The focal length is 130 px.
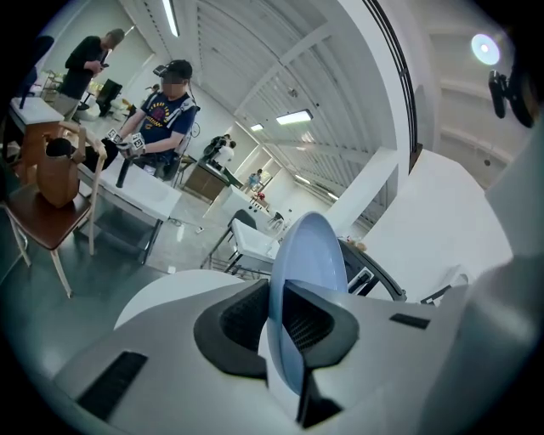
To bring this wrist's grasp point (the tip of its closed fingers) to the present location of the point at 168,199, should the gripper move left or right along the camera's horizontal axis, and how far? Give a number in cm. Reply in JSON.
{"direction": "left", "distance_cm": 71.4}

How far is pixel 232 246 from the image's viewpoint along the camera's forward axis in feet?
7.279

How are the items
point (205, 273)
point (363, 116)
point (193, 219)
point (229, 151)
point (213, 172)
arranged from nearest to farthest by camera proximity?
point (205, 273) < point (363, 116) < point (193, 219) < point (213, 172) < point (229, 151)

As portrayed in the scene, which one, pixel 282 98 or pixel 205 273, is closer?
pixel 205 273

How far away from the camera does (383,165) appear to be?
1.141 m

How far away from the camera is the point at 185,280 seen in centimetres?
27.7

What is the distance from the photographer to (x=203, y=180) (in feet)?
8.233

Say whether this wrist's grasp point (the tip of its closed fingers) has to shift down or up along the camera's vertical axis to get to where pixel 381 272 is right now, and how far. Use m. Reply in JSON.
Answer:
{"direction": "down", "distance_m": 0.260}

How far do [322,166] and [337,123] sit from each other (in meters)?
2.049

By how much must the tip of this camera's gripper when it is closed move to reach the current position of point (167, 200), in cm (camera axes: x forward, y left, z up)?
(60.3, 70.2, 15.8)

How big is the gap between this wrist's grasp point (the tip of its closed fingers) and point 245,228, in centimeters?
123.2

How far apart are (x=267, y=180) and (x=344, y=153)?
325.3 centimetres

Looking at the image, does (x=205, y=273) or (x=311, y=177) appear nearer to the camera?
(x=205, y=273)

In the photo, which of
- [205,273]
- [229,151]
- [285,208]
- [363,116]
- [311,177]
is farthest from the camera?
[285,208]

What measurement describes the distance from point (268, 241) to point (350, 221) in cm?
95.8

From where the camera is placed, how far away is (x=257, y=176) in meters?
4.649

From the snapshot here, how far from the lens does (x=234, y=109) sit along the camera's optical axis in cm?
374.5

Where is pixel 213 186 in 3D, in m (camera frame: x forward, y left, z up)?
(2.654, 1.291, 0.668)

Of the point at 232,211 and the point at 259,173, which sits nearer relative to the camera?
the point at 232,211

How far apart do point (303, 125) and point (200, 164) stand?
96.74 inches

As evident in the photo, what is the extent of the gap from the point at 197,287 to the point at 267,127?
508.9 centimetres

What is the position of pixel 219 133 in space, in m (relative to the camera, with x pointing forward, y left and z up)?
(4.056, 1.932, 3.061)

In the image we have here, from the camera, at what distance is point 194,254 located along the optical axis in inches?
57.44

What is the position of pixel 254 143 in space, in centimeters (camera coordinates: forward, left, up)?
(465.3, 69.7, 291.9)

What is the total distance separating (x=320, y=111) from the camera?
1.802 metres

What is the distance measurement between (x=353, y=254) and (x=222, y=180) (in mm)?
2742

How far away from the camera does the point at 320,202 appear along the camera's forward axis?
4530 mm
